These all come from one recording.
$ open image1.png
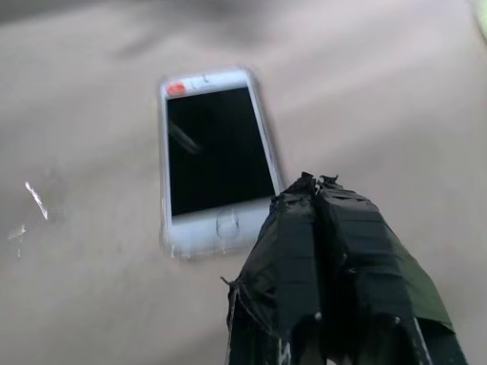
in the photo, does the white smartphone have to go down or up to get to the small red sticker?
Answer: up
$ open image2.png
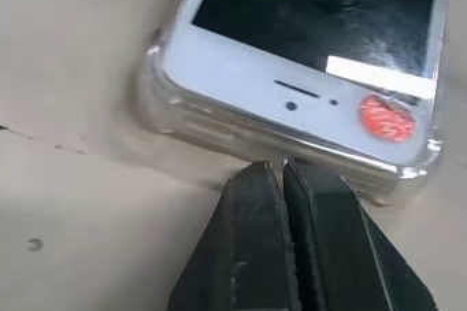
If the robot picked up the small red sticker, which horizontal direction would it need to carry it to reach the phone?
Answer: left
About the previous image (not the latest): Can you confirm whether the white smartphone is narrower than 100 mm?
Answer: yes
